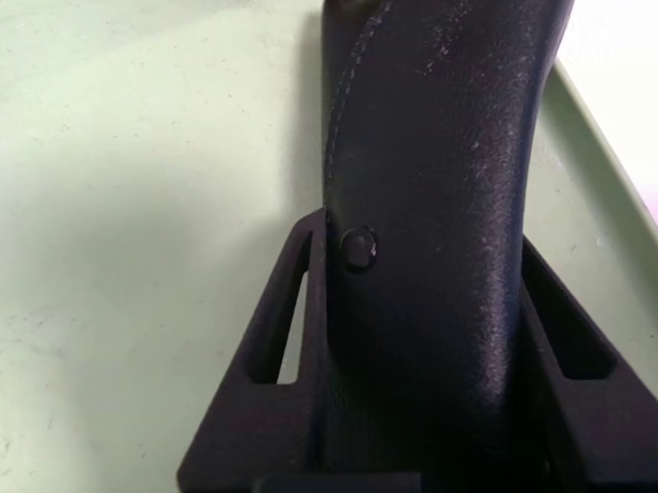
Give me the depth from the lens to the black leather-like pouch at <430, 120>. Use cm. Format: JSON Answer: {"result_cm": 11.9}
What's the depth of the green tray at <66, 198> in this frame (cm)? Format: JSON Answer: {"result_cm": 15.7}
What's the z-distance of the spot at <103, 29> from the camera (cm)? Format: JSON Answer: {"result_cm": 17.1}
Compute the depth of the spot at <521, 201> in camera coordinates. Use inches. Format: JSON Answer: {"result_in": 4.5}
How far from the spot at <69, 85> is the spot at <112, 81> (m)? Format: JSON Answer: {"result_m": 0.014}
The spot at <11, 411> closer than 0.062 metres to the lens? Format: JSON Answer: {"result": false}
